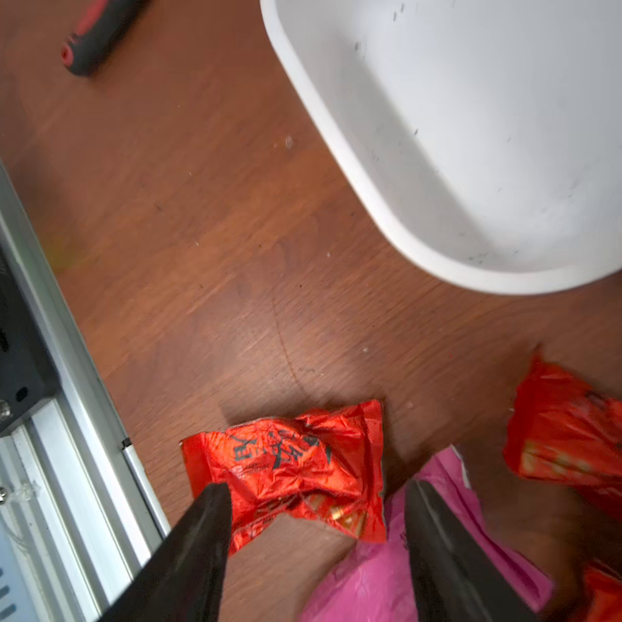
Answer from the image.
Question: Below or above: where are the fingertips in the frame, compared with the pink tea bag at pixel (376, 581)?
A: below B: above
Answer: B

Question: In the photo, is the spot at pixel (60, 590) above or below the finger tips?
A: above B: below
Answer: B

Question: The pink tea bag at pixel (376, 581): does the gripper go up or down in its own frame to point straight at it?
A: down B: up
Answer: A

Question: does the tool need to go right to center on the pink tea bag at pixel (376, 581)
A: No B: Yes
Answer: B

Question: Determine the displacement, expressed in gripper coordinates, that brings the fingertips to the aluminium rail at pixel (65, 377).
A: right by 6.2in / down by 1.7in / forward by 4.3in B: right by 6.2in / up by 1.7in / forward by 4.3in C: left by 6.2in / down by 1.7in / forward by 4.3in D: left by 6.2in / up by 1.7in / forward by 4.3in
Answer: C

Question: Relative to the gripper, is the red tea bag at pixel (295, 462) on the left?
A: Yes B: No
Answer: A

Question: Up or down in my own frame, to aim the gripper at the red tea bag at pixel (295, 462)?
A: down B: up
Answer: A

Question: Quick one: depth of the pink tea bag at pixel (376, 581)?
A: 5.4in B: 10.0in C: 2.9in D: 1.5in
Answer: A

